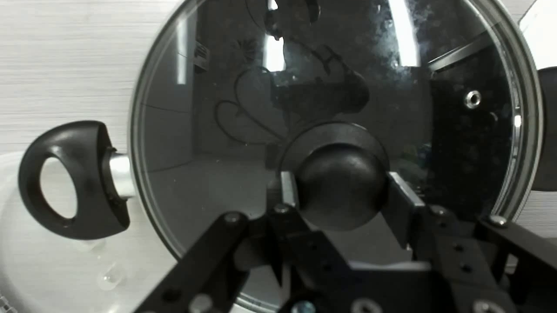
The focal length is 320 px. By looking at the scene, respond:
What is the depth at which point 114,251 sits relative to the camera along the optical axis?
345 millimetres

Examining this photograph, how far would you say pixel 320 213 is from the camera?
15.6 centimetres

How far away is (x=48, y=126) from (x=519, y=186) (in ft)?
1.28

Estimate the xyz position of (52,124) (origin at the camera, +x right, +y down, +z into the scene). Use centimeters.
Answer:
(-21.7, -3.2, 30.6)

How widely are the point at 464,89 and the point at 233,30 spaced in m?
0.14

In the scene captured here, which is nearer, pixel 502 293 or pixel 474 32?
pixel 502 293

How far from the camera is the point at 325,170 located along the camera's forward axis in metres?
0.15

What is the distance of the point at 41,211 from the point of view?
21.1cm

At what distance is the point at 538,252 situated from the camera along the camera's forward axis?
101mm

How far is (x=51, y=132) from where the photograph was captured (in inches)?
8.14

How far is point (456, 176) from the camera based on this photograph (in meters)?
0.20

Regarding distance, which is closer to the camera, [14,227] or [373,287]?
[373,287]

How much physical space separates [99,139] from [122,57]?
0.373ft

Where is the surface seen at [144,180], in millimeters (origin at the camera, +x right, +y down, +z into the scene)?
(-91, 16, 217)

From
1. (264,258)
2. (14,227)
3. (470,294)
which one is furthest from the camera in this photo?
(14,227)

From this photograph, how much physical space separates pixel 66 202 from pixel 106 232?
0.466ft

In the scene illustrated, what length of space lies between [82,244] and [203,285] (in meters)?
0.32

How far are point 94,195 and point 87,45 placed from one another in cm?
15.2

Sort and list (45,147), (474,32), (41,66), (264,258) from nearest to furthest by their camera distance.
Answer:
(264,258), (474,32), (45,147), (41,66)

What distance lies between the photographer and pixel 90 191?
0.21m

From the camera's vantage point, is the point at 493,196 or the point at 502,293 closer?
the point at 502,293

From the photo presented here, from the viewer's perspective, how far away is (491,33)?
7.26 inches

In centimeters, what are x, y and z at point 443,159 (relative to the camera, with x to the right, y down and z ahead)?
(10.4, 0.2, 20.2)
